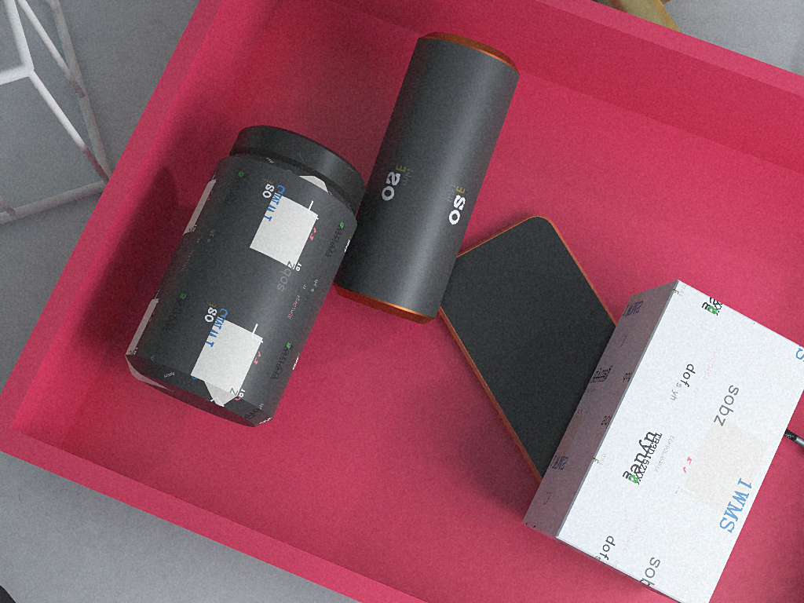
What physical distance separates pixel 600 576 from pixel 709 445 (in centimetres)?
9.8

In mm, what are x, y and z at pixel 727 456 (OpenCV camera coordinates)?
(140, 67, 458)

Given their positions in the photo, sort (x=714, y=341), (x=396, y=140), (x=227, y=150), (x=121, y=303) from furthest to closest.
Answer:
(x=227, y=150) > (x=121, y=303) > (x=396, y=140) > (x=714, y=341)

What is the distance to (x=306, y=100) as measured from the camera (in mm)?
578

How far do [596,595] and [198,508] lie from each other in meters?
0.198

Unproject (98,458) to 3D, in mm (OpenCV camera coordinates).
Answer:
(-150, 78, 527)

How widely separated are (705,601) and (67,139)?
396mm

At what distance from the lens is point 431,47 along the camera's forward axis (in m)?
0.501

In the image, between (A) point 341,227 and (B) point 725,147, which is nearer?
(A) point 341,227

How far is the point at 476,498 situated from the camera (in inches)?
20.63

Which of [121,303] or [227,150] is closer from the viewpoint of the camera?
[121,303]

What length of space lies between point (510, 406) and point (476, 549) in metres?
0.071

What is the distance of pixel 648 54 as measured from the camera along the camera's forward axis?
0.519m

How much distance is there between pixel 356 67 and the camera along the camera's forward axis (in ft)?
1.912

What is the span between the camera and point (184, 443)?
0.530m

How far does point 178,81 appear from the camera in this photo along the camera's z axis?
0.501 meters

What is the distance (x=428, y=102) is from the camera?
0.497 metres
